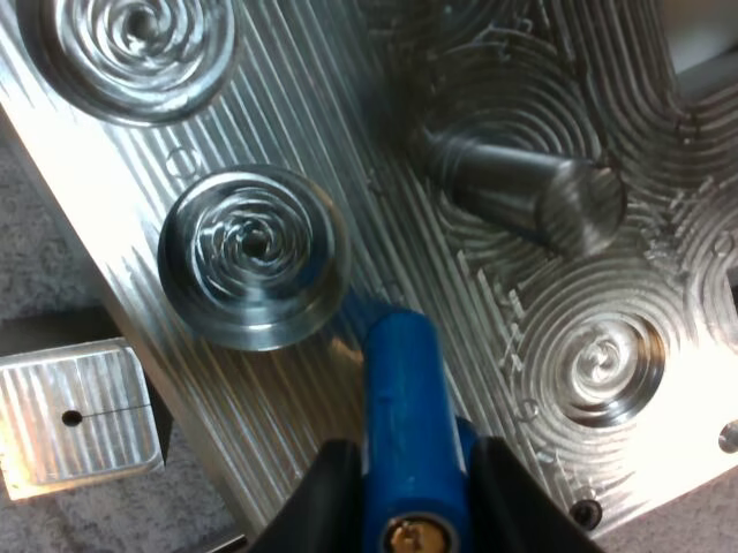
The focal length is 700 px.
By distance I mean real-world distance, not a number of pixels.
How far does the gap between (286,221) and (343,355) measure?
0.033 metres

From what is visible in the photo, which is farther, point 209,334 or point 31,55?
point 209,334

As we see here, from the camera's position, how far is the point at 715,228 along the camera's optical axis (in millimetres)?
175

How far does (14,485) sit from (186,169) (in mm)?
100

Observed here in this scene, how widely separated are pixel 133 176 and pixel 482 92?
75 millimetres

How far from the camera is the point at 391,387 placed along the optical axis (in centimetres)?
12.4

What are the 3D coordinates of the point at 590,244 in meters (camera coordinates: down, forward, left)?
(-0.007, 0.120, -0.036)

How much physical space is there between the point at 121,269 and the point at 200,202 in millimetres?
21

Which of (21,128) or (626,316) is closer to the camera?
(21,128)

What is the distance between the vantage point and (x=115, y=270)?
0.146 meters

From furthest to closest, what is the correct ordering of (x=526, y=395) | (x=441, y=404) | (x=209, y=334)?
(x=526, y=395), (x=209, y=334), (x=441, y=404)

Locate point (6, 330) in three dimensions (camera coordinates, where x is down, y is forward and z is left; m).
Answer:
(0.011, 0.191, 0.100)

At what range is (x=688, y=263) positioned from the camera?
0.176 m

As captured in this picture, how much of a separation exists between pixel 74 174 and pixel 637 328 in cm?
13.5

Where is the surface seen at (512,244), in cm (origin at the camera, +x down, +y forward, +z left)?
(-1.0, 16.4, -3.1)

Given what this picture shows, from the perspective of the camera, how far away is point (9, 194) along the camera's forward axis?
190mm

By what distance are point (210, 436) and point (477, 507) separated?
0.084 meters

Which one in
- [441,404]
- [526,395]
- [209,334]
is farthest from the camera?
[526,395]

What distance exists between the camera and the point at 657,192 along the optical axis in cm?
16.8

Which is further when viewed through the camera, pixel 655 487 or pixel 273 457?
pixel 655 487

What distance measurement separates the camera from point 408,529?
0.092 m

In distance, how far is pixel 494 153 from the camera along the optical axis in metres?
0.145

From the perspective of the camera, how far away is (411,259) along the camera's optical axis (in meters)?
0.159
